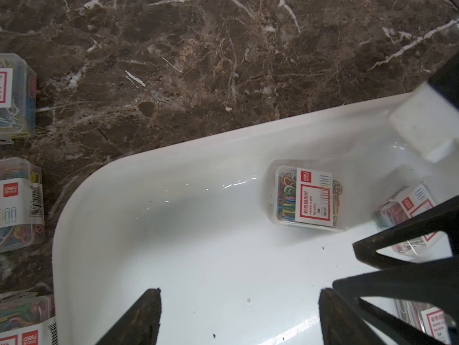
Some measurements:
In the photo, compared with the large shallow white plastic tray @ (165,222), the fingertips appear lower.
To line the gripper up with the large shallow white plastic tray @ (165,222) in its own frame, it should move 6.8 cm to the left and 3.1 cm down.
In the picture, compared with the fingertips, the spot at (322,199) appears higher.
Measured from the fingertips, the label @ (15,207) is 19.0 cm away.
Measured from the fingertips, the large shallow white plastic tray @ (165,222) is 12.1 cm away.
